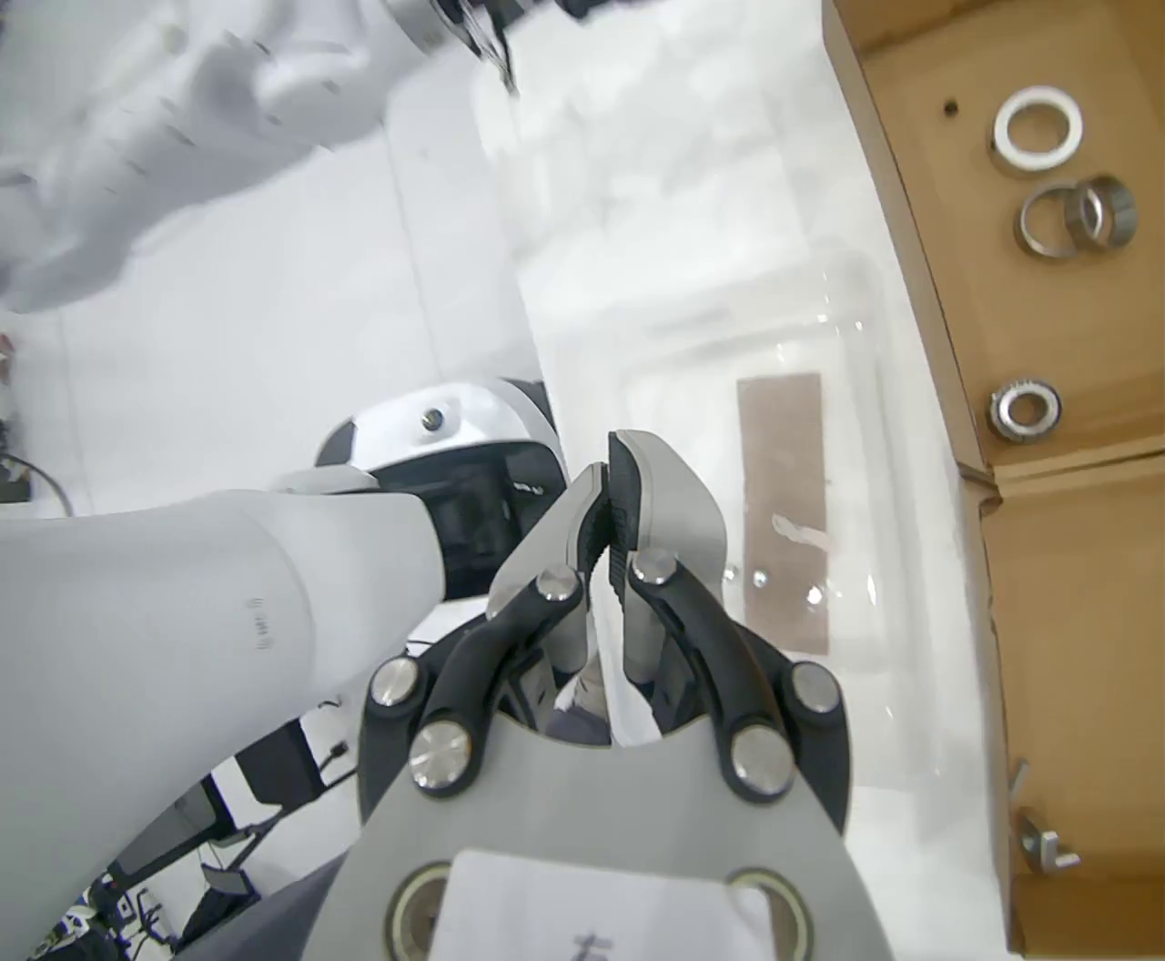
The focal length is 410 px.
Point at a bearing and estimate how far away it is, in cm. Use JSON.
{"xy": [1027, 409], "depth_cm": 26.5}
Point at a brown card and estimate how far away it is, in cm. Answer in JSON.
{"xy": [783, 454], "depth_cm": 32.7}
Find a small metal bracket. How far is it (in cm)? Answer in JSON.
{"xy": [1048, 848], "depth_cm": 26.7}
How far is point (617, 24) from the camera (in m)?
0.342
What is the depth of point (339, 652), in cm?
37.8
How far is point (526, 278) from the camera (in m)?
0.392
